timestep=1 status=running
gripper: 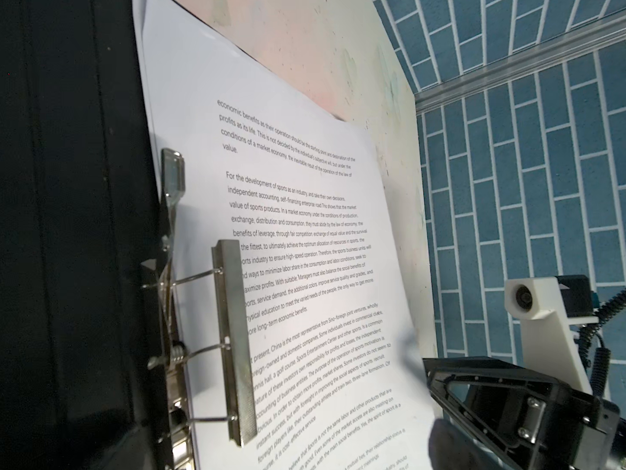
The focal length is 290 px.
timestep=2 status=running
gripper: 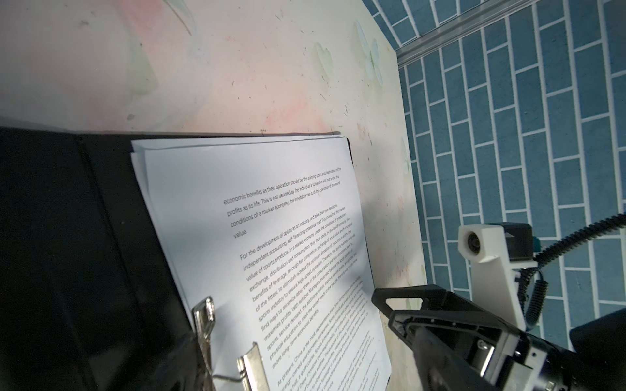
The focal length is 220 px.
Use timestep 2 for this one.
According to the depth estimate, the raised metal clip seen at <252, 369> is 131 millimeters from the camera.
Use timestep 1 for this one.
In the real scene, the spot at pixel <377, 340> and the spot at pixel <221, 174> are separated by 177 millimeters, point to point.
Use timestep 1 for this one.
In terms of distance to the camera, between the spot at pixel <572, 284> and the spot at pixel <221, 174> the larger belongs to the spot at pixel <572, 284>.
